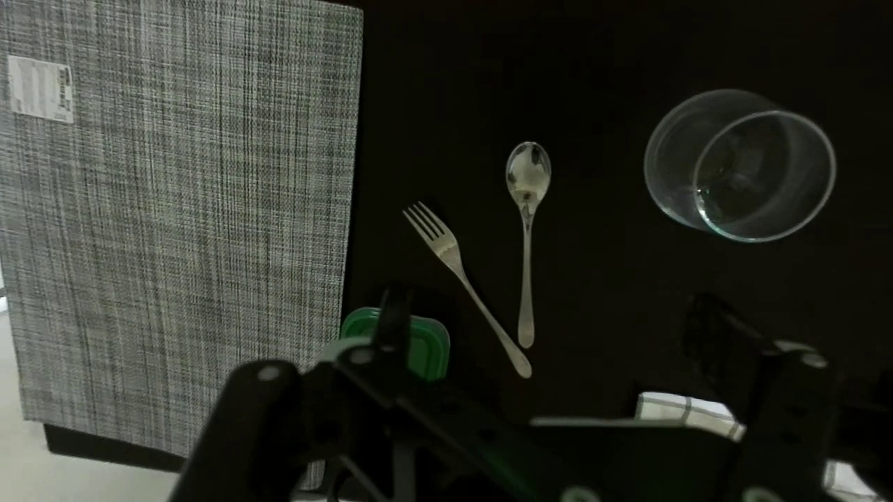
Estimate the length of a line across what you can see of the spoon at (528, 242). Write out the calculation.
Physical span ≈ 17.2 cm
Endpoints: (528, 141), (528, 347)
Span in the image = 347 - 141 = 206 px
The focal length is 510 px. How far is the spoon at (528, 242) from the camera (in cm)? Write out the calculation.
Depth = focal length · physical span / span in the image = 510 · 17.2 / 206 = 42.6 cm
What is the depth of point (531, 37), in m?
0.363
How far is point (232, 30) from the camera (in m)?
0.373
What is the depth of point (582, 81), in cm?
36.7
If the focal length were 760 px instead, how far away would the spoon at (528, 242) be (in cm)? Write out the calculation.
Depth = focal length · physical span / span in the image = 760 · 17.2 / 206 = 63.5 cm
